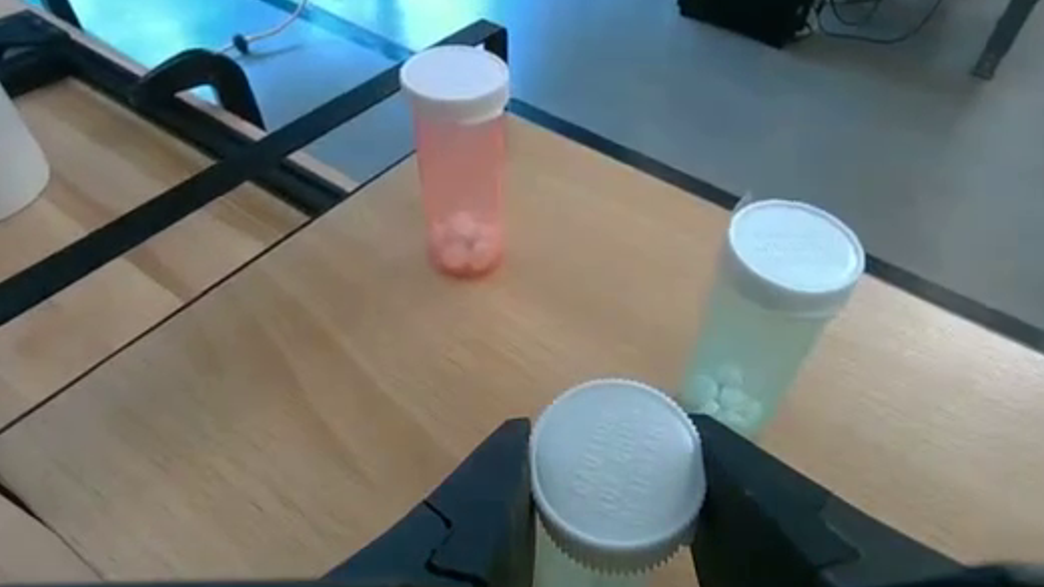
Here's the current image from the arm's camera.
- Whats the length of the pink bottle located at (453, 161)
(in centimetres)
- 6.6 cm
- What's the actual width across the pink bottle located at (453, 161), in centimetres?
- 2.3 cm
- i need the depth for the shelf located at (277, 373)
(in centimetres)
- 17.2 cm
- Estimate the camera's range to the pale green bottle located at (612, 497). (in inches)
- 3.3 in
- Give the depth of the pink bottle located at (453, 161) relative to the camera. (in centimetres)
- 16.5 cm
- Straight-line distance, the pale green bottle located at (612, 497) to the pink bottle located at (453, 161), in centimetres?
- 10.9 cm
